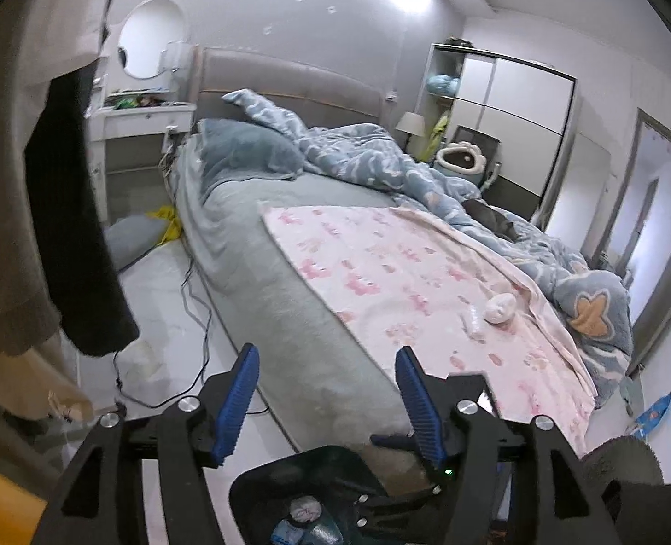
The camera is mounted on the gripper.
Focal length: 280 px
Prompt: The bed at x=245, y=268 to the point at x=99, y=319, how far (millimeters)? Tell me briefly.
Response: Roughly 353mm in a straight line.

Prompt: How far do you reckon the point at x=414, y=53 is from the point at x=505, y=247 (millimeters)? Tell me briefly.
Response: Around 2488mm.

Prompt: Using depth, how far is the point at x=264, y=239 from the point at x=440, y=406 (millimeters)? Tell me briefly.
Response: Straight line: 575mm.

